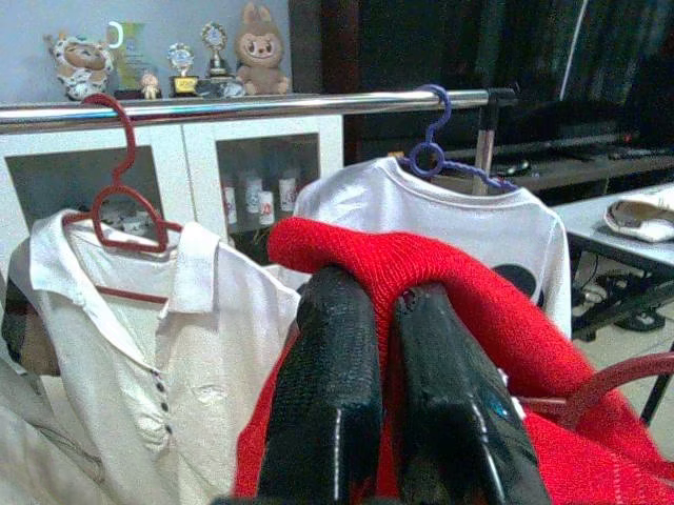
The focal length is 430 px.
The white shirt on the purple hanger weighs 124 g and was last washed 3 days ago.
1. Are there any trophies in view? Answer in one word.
Yes
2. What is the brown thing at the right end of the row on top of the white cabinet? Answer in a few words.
A plush toy with long ears
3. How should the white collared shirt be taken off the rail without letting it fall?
Lift its hanger by the hook until it clears the rail, keeping the shirt level so it doesn't slip off.
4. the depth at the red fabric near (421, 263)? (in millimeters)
83
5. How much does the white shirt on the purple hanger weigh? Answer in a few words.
124 g
